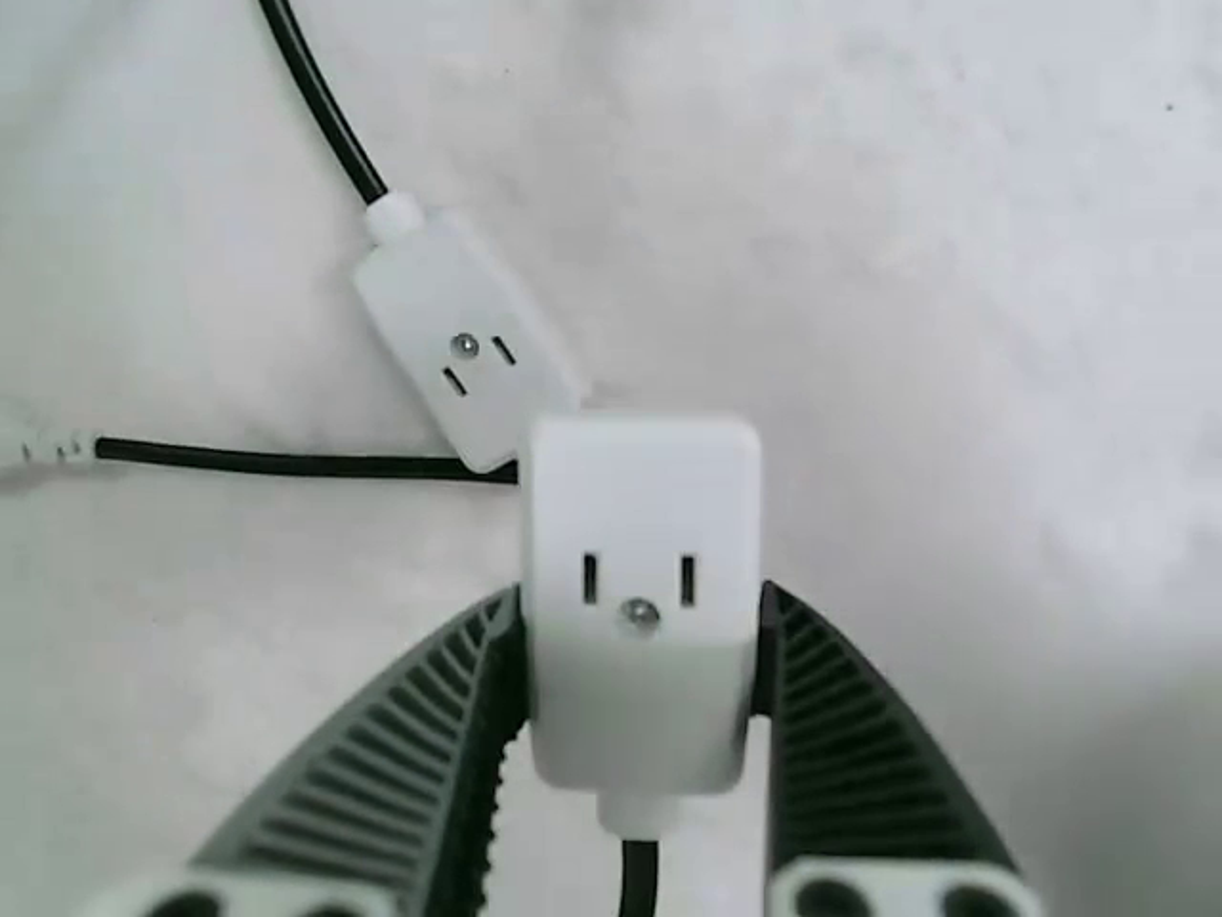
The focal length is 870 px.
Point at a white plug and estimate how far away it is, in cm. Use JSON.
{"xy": [642, 501], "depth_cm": 11.0}
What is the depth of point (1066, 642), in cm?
20.8
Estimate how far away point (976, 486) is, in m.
0.187
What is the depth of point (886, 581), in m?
0.199
